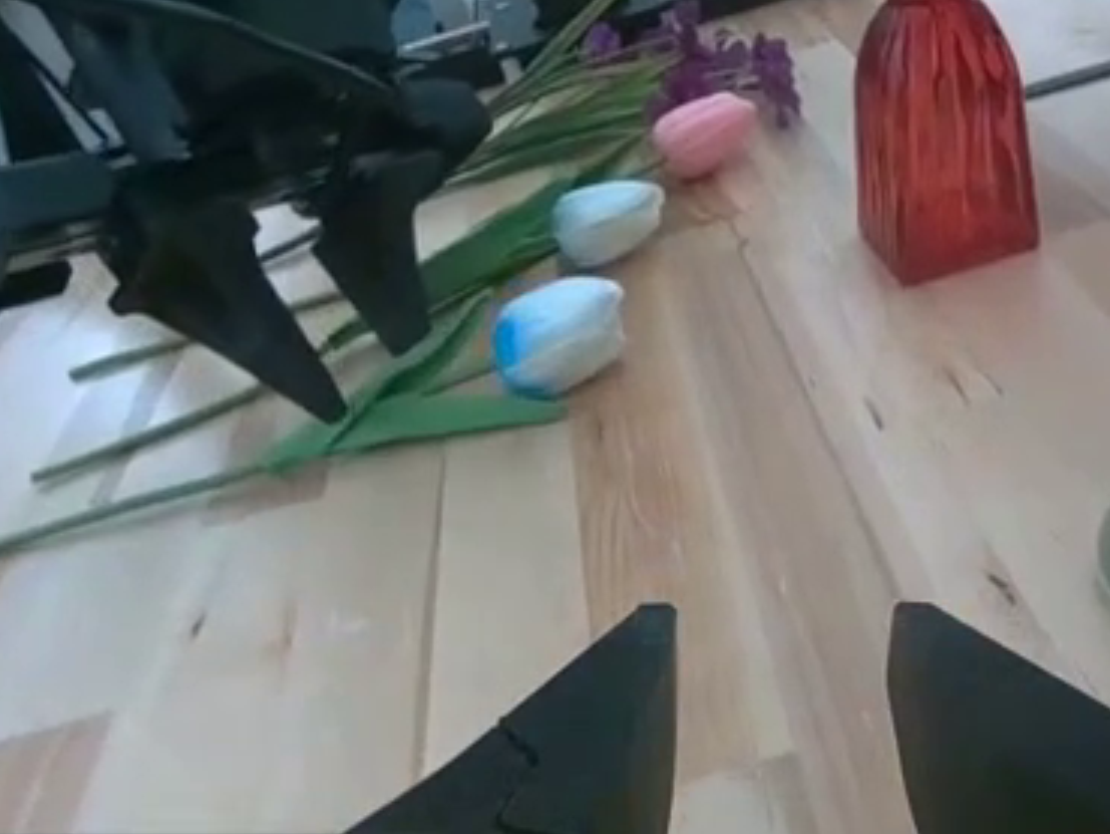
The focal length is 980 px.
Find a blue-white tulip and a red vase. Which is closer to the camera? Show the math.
Blue-white tulip: at (606, 212), depth ≈ 39.0 cm
Red vase: at (946, 185), depth ≈ 32.8 cm
Compare the depths: 32.8 < 39.0
Closer to the camera: red vase
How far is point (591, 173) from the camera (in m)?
0.46
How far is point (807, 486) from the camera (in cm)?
27.7
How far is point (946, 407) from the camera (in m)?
0.29
